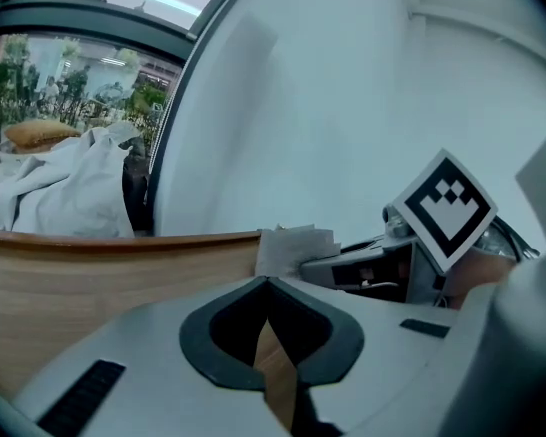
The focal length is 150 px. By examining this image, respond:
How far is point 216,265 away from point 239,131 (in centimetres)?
27.9

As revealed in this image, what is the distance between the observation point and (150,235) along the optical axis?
431 millimetres

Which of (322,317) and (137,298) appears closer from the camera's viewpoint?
(322,317)

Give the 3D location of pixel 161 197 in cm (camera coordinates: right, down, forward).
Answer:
(-35.2, -6.1, 40.3)

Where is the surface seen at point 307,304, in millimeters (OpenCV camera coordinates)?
(18, 44, 72)

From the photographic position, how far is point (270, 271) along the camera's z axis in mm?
182

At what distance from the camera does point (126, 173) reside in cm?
30.0

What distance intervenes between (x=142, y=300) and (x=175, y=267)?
0.048m

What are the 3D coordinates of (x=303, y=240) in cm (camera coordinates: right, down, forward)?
(3.8, 2.7, 18.6)

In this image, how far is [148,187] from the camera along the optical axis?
404 mm

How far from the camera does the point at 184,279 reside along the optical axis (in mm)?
134

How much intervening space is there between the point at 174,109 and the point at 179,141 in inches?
4.32

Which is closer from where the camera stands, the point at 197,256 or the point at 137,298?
the point at 137,298

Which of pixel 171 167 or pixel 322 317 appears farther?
pixel 171 167

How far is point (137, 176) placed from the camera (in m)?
0.356

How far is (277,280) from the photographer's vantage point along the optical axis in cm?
10.3

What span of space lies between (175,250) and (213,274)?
52 mm

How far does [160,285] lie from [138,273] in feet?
0.080

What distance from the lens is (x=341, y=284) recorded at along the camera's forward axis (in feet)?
0.454

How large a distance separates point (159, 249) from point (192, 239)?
41mm

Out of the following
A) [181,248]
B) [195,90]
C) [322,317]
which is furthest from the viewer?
[195,90]

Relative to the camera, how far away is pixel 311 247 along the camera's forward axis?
0.182 m

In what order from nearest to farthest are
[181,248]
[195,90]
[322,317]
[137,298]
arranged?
[322,317] < [137,298] < [181,248] < [195,90]
